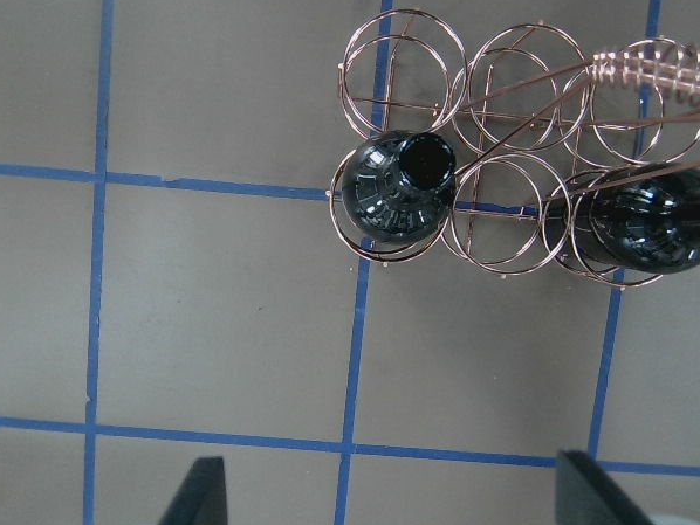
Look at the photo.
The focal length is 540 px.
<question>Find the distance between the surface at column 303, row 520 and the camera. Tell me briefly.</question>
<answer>The surface at column 303, row 520 sits about 0.530 metres away.</answer>
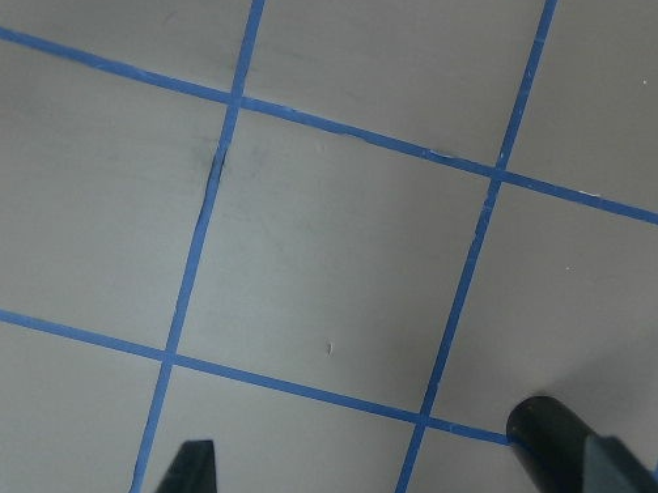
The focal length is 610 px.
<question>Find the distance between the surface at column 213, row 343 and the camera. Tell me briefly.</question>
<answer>The surface at column 213, row 343 sits about 0.554 metres away.</answer>
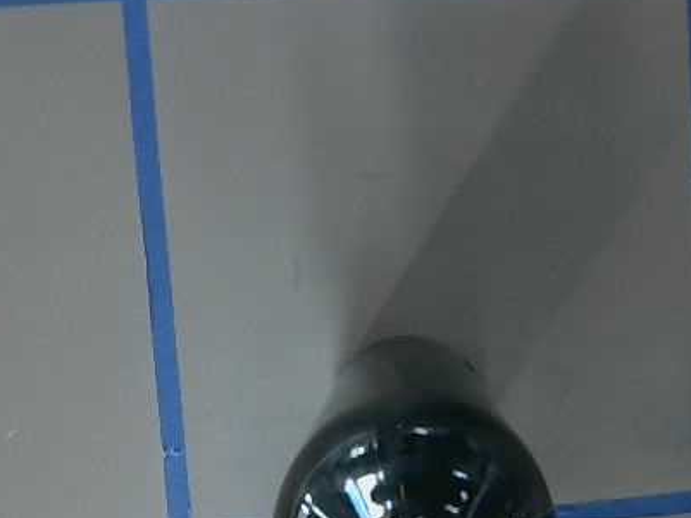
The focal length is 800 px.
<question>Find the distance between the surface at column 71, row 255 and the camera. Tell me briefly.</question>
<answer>The surface at column 71, row 255 sits about 0.355 metres away.</answer>
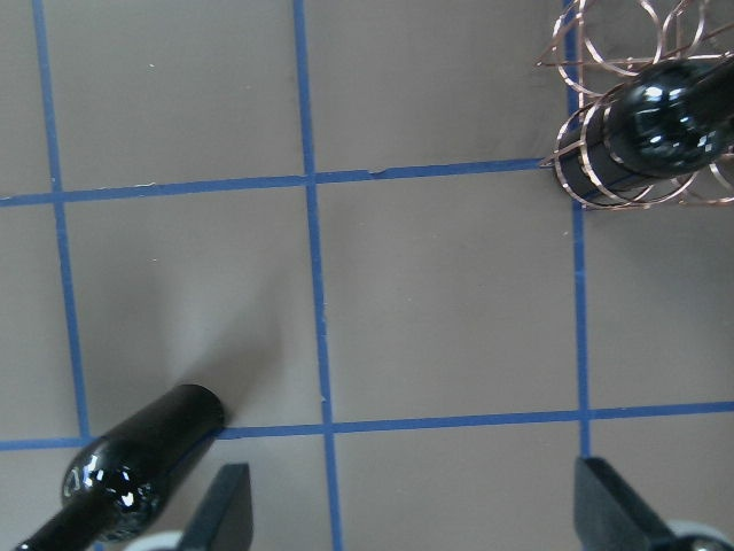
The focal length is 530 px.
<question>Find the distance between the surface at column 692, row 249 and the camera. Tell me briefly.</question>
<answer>The surface at column 692, row 249 sits about 0.489 metres away.</answer>
